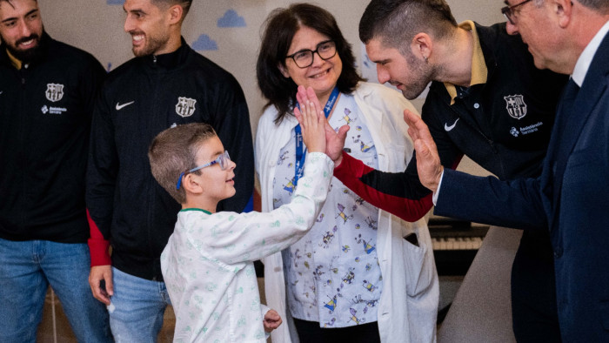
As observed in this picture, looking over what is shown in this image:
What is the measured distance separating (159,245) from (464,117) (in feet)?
4.03

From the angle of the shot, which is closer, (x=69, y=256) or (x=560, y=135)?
(x=560, y=135)

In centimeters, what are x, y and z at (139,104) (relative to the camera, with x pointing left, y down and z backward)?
(65, -26, -258)

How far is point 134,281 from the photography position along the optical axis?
100 inches

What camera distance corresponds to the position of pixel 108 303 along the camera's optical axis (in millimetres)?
2598

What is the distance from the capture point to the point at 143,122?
2557mm

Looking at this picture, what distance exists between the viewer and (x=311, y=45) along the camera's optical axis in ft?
8.11

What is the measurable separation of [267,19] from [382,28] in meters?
0.73

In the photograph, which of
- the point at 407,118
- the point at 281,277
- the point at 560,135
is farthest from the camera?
the point at 281,277

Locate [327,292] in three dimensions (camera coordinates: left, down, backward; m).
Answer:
(-0.08, 0.43, -2.37)

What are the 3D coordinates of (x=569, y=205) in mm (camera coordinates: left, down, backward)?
(-594, 77, -1477)

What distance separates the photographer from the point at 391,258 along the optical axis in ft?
7.77

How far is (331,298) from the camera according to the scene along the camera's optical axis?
7.76 feet

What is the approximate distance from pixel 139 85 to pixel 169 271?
33.7 inches

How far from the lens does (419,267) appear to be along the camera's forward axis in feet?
8.20

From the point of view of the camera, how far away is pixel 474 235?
346cm

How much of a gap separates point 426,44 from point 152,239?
1246mm

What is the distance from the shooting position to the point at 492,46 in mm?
2090

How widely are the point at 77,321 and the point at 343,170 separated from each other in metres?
1.42

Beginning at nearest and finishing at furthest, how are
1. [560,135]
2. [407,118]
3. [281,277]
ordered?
[560,135] → [407,118] → [281,277]

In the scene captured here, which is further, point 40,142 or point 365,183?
point 40,142

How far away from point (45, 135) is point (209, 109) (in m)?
0.78

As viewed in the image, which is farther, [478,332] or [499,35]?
[478,332]
